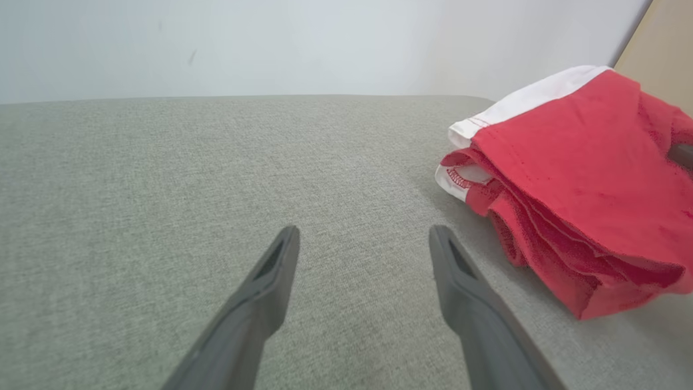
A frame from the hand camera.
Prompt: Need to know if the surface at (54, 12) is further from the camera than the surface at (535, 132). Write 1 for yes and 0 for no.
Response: 1

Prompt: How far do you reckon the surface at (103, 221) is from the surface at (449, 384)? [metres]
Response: Looks like 0.176m.

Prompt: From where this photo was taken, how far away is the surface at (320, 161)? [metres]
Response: Around 0.240m.

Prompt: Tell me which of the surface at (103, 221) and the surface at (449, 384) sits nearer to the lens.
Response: Looks like the surface at (449, 384).

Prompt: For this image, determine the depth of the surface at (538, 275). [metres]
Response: 0.177m or so.

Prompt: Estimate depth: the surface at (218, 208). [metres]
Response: The depth is 0.178m.

